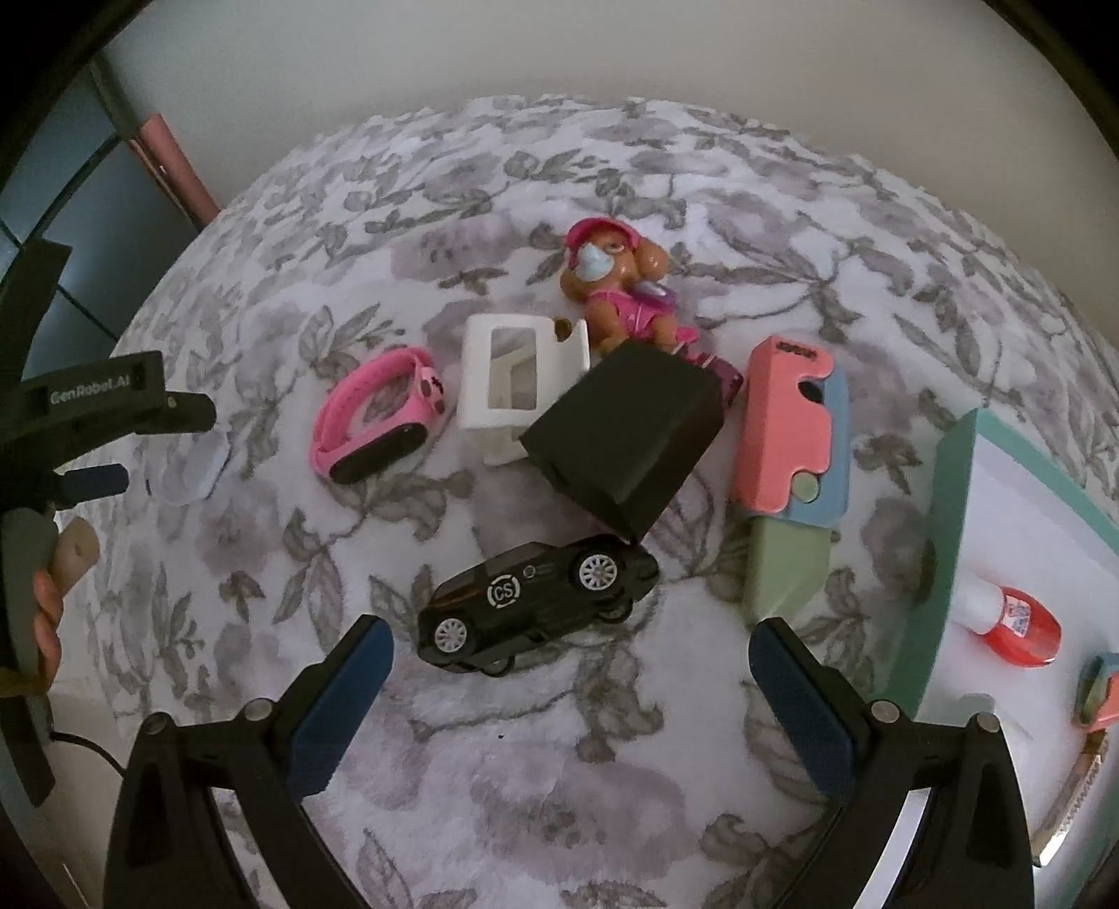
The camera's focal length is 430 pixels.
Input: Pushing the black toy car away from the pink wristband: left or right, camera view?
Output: right
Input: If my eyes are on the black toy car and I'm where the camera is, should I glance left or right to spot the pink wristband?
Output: left
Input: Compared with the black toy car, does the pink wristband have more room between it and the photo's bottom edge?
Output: yes
